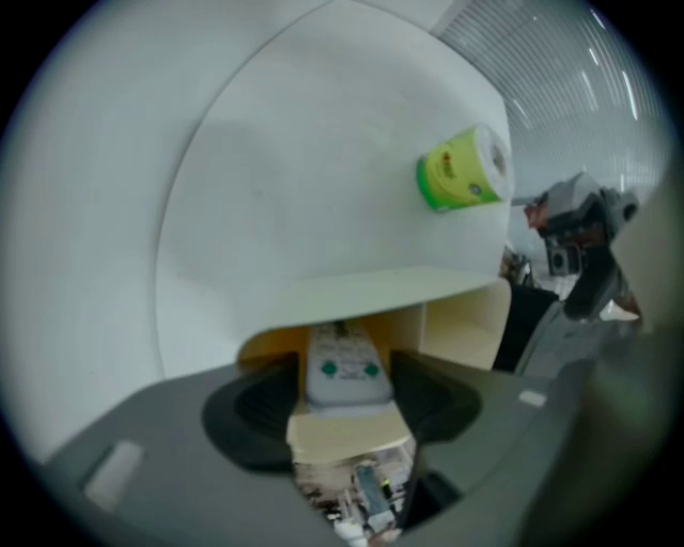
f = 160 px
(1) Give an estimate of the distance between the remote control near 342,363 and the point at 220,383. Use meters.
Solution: Approximately 0.063 m.
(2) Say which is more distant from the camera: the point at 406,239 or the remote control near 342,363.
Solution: The point at 406,239.
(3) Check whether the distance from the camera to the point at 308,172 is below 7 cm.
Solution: no
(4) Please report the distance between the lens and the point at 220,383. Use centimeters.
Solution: Its depth is about 4.3 cm.
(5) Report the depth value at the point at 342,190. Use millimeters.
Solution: It's 184 mm away.
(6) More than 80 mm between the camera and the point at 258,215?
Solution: yes
